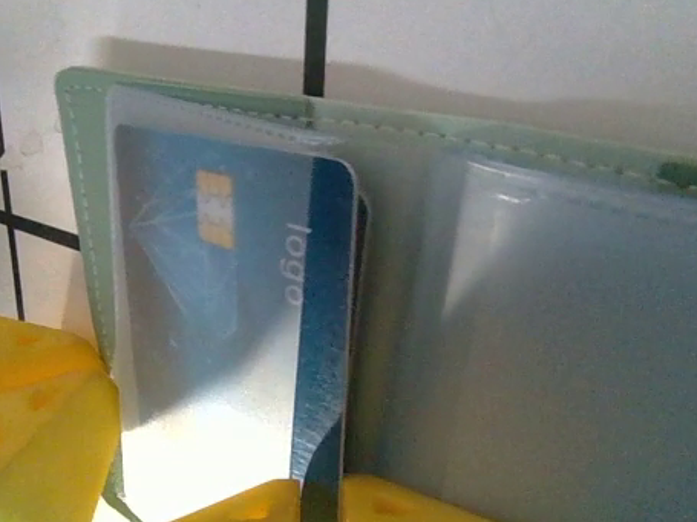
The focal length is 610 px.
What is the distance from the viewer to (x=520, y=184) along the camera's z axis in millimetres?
67

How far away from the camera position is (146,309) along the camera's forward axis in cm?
11.1

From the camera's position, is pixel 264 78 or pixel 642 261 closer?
pixel 642 261

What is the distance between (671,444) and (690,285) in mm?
17

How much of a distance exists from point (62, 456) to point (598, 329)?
0.10 meters

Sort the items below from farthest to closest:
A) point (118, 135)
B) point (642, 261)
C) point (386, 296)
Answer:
point (118, 135), point (386, 296), point (642, 261)

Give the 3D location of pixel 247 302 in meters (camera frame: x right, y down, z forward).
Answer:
(-0.016, 0.006, 0.092)

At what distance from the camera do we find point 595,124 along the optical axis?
6.9cm

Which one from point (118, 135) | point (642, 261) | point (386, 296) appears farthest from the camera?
point (118, 135)

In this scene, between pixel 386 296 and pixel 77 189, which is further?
pixel 77 189

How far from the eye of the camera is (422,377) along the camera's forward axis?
80 millimetres

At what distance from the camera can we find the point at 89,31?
117 millimetres

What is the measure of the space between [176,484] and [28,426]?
3.0 cm

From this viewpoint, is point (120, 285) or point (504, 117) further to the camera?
point (120, 285)

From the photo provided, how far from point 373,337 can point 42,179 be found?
0.10m

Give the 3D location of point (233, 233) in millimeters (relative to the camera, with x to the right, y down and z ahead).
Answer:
(-17, -4, 91)

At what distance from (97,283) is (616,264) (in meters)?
0.10

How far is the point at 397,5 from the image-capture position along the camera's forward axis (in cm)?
7.9

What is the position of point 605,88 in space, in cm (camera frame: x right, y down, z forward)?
(2.8, -1.9, 6.8)

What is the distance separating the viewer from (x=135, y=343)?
0.378 feet

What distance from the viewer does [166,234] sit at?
102 millimetres

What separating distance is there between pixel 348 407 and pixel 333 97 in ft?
0.15

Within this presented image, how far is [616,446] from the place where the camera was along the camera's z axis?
0.07 meters
